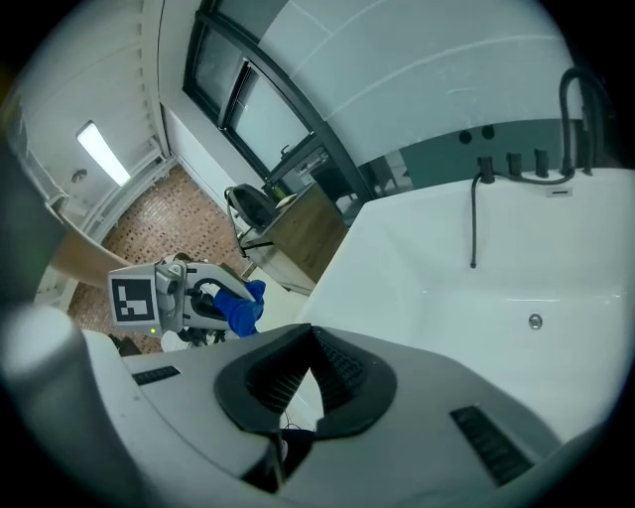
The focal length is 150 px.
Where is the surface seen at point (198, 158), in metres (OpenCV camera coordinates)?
(-1.397, -1.137, 1.353)

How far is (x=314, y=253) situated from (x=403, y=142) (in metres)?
0.827

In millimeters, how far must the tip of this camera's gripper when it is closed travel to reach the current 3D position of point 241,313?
112

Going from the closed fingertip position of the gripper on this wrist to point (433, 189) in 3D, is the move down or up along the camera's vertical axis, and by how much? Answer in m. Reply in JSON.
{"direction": "up", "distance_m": 0.263}

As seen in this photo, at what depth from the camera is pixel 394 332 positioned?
0.479 m

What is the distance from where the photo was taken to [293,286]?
3.946 feet

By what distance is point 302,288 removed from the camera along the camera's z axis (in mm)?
1095

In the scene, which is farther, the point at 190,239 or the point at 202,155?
the point at 190,239

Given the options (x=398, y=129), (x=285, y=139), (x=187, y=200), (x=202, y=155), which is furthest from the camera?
(x=187, y=200)

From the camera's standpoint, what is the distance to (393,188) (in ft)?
3.288

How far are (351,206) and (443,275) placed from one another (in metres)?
1.050

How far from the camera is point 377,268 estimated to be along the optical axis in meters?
0.517

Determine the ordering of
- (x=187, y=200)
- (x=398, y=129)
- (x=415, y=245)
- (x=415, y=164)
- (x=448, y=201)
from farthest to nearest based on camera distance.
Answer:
(x=187, y=200), (x=415, y=164), (x=398, y=129), (x=415, y=245), (x=448, y=201)

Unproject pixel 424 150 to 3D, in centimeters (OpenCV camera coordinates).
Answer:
(64.8, -61.4, 67.7)

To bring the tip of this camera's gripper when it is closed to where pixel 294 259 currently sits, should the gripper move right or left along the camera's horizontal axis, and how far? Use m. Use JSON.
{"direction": "left", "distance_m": 0.100}

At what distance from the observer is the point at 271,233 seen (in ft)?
2.158

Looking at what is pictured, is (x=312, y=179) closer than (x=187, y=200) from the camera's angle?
Yes

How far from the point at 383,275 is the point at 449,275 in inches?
10.86

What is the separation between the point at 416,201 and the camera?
428 mm

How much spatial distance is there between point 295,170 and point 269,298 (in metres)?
1.523

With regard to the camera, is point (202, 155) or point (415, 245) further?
point (202, 155)

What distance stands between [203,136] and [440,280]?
2220mm

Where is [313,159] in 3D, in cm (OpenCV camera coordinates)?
(-2.1, -77.8, 112.7)

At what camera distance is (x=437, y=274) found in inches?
19.69

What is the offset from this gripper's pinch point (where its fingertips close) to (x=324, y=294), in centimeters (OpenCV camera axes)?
(3.5, 7.0, 33.3)

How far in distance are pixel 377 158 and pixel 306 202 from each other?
22.53 inches

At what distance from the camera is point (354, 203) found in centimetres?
131.3
